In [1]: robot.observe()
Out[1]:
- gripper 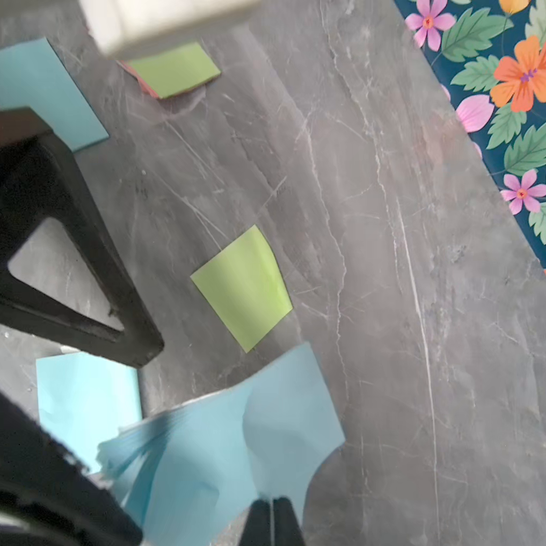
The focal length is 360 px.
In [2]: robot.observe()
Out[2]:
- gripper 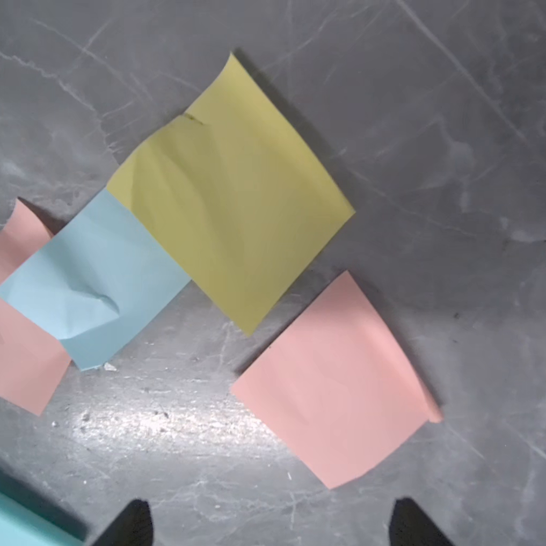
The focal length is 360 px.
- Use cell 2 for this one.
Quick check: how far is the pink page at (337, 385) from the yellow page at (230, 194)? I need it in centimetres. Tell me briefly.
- I get 9 cm.
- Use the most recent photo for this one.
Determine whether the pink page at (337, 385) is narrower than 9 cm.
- yes
